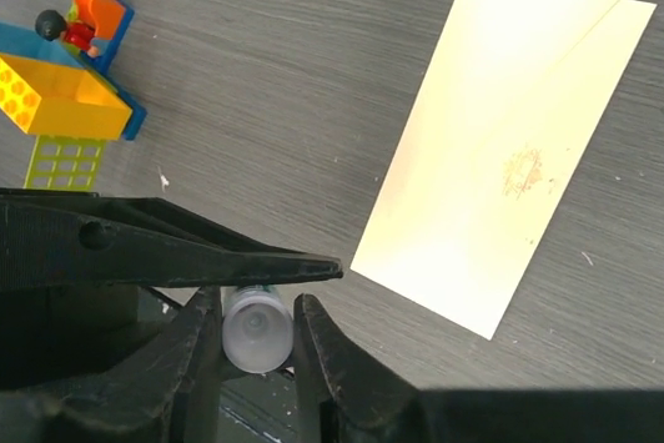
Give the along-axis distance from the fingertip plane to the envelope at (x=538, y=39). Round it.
22 centimetres
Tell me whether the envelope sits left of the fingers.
no
